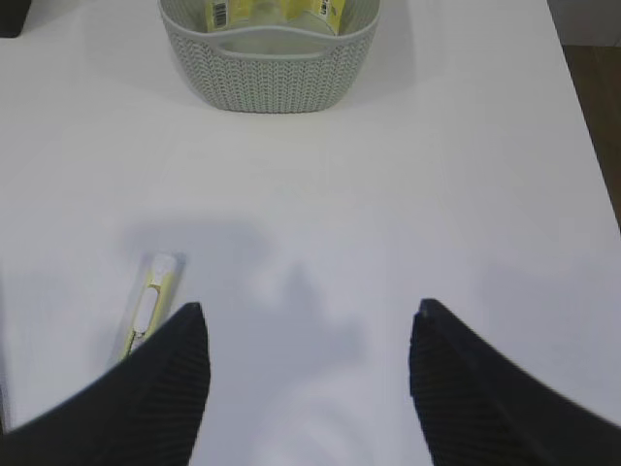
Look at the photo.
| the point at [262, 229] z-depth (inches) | 13 |
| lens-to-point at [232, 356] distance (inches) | 12 |
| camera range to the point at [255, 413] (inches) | 11 |
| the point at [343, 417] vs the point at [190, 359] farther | point at [343, 417] |
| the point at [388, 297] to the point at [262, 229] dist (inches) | 4 |
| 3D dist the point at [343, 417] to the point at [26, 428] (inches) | 10 |
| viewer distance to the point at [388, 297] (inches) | 13 |
